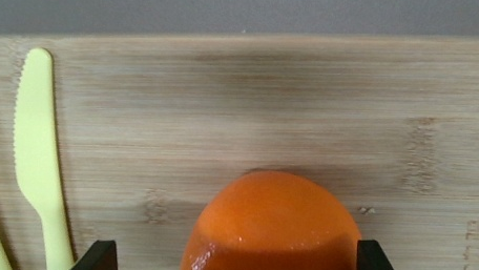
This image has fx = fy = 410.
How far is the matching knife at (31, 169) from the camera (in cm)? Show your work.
Physical size: about 2.2 cm
Endpoints: (15, 171), (59, 166)
Apparent size = sqrt((59 - 15)^2 + (171 - 166)^2) = 44 px
Depth = focal length * physical size / apparent size = 410 * 2.2 / 44 = 20.5 cm
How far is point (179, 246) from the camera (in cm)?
20.0
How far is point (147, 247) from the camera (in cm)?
20.1
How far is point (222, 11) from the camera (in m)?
0.18
